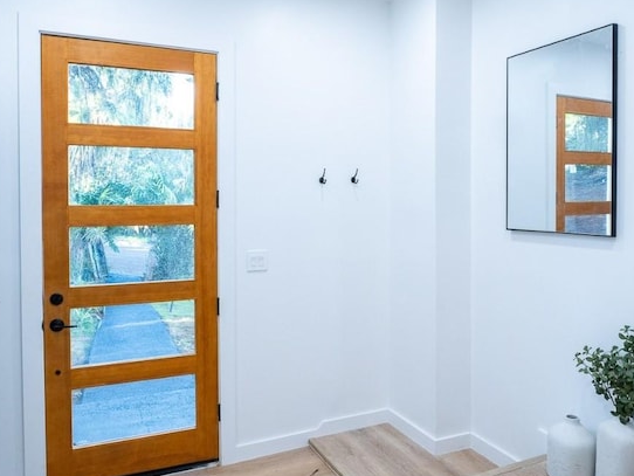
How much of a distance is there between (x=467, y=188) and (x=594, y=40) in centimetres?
106

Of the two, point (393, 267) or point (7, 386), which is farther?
point (393, 267)

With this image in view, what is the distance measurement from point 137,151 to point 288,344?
1423mm

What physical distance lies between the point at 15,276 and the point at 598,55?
2.95 m

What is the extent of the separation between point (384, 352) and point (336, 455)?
765 mm

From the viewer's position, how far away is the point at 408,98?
3.23 meters

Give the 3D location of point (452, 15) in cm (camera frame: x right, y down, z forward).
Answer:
(79, -130, 299)

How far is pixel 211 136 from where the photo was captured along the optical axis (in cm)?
297

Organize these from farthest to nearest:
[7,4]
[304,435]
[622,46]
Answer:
[304,435] → [7,4] → [622,46]

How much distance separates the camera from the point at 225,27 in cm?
300

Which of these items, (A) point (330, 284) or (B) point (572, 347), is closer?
(B) point (572, 347)

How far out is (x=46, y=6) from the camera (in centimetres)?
264

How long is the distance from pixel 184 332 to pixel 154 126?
3.81ft

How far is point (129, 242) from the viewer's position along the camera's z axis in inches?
111

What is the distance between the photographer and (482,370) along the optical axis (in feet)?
9.83

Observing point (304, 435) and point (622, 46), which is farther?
point (304, 435)

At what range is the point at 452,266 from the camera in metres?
3.03

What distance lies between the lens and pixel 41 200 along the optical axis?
2654 millimetres

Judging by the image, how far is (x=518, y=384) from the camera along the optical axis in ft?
8.98

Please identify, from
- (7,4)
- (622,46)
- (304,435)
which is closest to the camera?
(622,46)

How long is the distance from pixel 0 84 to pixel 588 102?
9.13ft

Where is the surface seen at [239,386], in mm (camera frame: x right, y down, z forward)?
(-460, 882, 3051)

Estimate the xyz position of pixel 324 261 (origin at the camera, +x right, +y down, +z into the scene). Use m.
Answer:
(0.05, 0.15, 3.29)
